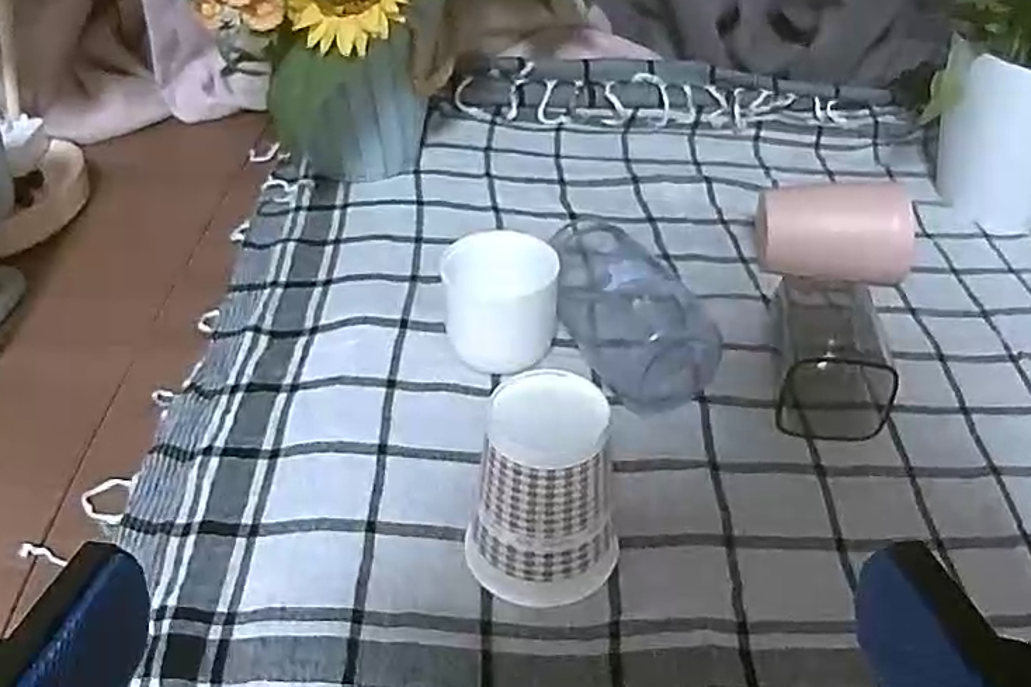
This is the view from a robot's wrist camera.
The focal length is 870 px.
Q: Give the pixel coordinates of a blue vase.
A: (381, 121)
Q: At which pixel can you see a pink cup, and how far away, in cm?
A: (836, 229), 56.7 cm
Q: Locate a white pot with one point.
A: (1019, 110)
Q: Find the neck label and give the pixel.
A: I don't see any neck label in this image.
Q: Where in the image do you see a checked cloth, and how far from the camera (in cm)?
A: (724, 545), 41.1 cm
